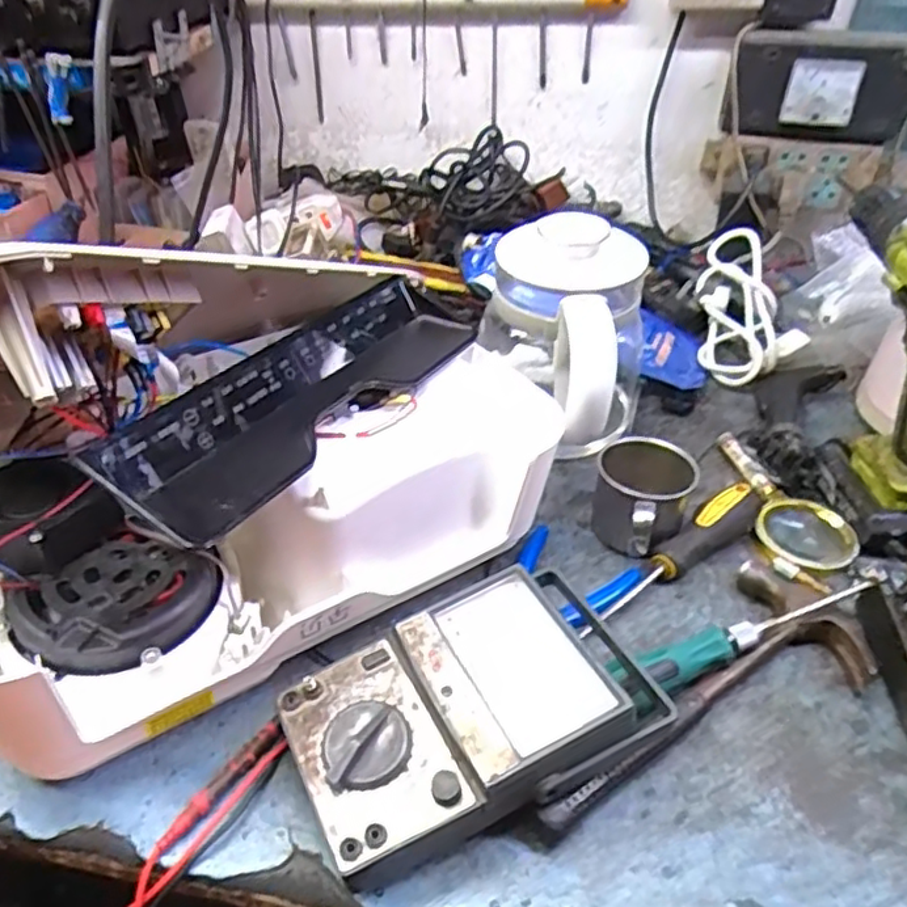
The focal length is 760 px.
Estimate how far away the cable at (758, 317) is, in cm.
77.5
